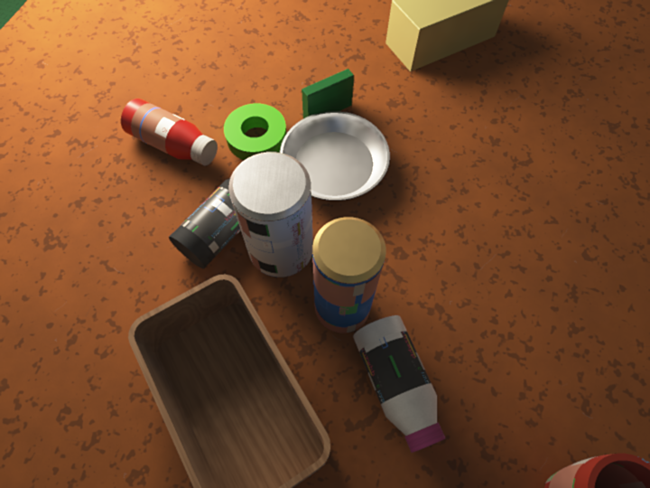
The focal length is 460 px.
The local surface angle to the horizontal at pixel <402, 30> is 90 degrees.
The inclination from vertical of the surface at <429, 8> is 90 degrees.
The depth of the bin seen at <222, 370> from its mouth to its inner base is 6.2 cm.
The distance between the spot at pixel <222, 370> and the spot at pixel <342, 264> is 17.3 cm.
